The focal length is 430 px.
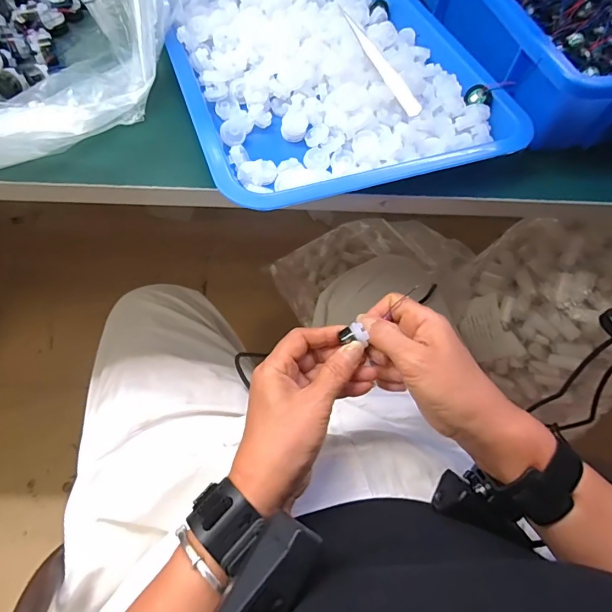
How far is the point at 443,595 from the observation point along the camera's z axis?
22.9 centimetres

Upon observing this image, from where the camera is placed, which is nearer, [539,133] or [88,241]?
[539,133]

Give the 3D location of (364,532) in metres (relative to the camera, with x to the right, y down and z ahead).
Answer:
(0.040, 0.155, 0.307)

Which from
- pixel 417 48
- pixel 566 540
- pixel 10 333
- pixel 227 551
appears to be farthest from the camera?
pixel 10 333

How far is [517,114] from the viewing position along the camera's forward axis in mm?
351

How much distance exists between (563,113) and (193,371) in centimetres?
42.8

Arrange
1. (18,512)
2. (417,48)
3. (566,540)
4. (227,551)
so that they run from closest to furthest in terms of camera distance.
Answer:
(227,551) < (566,540) < (417,48) < (18,512)

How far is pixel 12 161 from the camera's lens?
1.008ft

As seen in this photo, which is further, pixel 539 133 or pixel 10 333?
pixel 10 333

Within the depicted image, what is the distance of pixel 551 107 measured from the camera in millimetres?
337

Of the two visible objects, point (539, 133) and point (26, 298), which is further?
point (26, 298)

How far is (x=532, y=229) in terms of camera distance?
66.1 centimetres

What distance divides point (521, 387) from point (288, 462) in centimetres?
53.5

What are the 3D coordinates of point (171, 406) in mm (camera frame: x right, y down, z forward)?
(-140, 104, 447)

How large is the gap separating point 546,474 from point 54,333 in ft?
3.54

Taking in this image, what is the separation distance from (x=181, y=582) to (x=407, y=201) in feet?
1.00

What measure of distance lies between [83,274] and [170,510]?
948mm

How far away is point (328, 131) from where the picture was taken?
13.64 inches

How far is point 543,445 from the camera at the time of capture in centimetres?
30.4

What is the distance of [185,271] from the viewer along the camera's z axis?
1.14 meters

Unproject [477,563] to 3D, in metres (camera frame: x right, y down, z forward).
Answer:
(0.097, 0.146, 0.257)

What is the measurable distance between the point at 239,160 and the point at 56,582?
365 mm

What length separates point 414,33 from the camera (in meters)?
0.41
